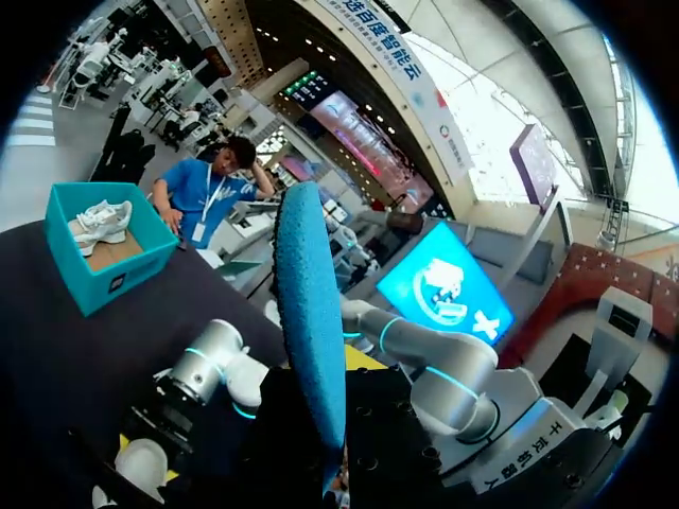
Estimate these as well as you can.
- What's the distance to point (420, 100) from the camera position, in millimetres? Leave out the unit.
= 4331
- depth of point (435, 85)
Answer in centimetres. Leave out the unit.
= 401.7
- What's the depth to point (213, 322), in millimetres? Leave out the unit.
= 428
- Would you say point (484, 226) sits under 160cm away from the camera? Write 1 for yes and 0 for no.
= 0
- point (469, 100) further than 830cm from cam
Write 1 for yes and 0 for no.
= 0
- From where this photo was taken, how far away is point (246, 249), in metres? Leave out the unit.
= 2.855
